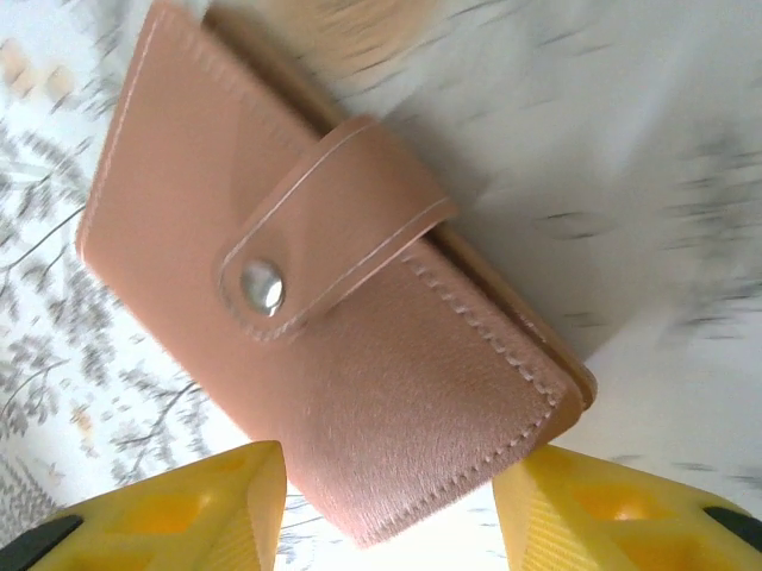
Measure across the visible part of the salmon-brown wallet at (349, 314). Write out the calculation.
Physical size ≈ 10.2 cm
Opposite edges: (128, 78), (498, 472)
Apparent size = √((498 − 128)² + (472 − 78)²) = 540 px
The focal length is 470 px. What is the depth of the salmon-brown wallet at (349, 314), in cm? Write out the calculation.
Distance from the camera = focal length × physical size ÷ apparent size = 470 × 10.2 ÷ 540 = 8.9 cm
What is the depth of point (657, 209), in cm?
7.3
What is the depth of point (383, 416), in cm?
8.7
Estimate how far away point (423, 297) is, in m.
0.077
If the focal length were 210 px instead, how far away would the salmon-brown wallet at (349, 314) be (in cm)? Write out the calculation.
Distance from the camera = focal length × physical size ÷ apparent size = 210 × 10.2 ÷ 540 = 4.0 cm
